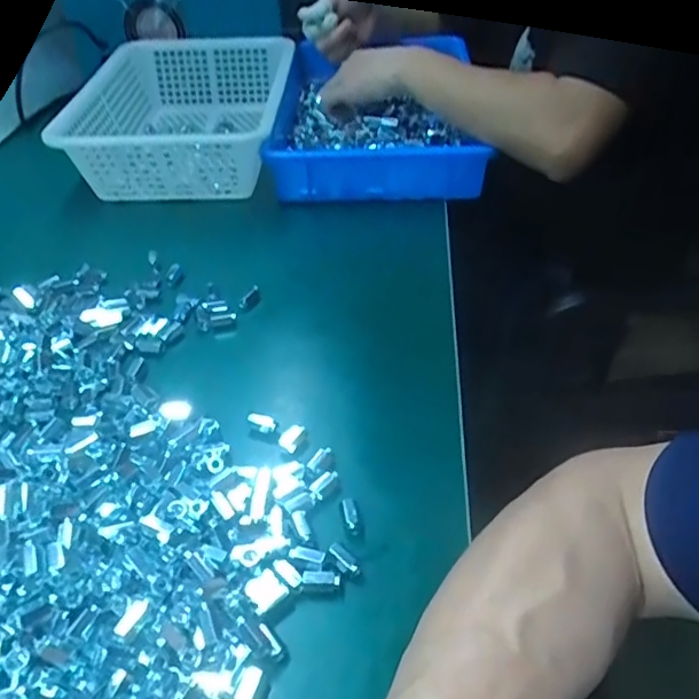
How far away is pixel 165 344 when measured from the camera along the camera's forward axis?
51.8cm

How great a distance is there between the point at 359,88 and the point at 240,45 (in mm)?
225

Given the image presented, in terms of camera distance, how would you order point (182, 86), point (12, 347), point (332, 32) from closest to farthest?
point (12, 347)
point (332, 32)
point (182, 86)

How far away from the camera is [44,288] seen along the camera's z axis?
57.5cm

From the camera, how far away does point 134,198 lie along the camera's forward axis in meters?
0.695

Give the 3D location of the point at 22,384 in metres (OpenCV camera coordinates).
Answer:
(-0.248, 0.026, 0.484)

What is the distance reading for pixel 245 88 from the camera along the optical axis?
861mm

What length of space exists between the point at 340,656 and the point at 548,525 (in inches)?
5.24

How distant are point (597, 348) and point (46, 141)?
0.740 m

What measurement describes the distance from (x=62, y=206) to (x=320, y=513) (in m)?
0.478

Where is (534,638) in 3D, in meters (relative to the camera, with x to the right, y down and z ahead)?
(0.084, 0.131, 0.288)

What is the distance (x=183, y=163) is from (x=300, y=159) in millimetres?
129

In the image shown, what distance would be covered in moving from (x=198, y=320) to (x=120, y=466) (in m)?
0.171

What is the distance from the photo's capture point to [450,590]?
0.302 metres

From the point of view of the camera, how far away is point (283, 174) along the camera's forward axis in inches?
26.43

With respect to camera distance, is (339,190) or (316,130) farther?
(316,130)

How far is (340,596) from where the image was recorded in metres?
0.364

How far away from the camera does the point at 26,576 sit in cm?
32.7

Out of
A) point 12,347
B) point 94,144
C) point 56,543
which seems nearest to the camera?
point 56,543

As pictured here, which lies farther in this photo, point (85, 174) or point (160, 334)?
point (85, 174)

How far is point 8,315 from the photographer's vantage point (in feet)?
1.776

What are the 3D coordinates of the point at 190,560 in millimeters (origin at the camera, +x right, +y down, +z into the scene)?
(-89, 119, 360)

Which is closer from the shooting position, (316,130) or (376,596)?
(376,596)
